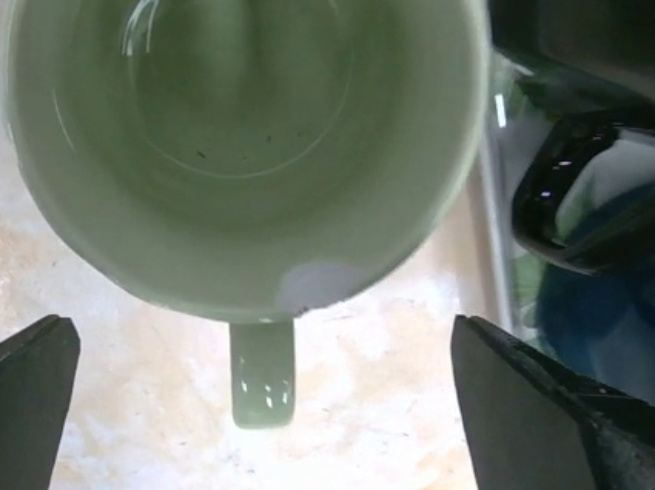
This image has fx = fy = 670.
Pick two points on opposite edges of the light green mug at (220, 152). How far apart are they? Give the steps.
Actual span: about 8.0 cm
Opposite edges: (17, 152), (473, 152)
Apparent span = 473 - 17 = 456 px
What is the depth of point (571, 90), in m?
0.182
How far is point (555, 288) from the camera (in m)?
0.223
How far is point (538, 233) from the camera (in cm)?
19.1
